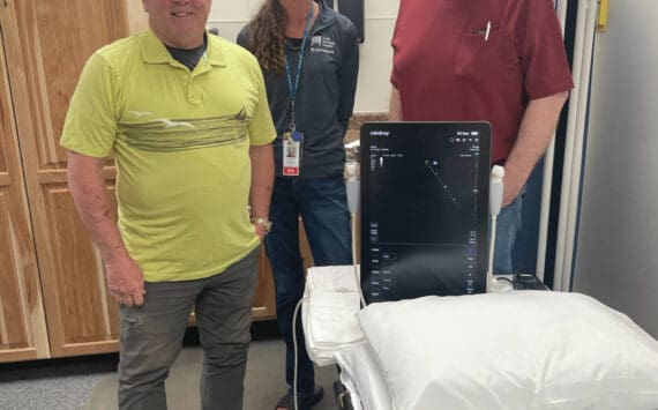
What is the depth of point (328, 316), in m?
1.172
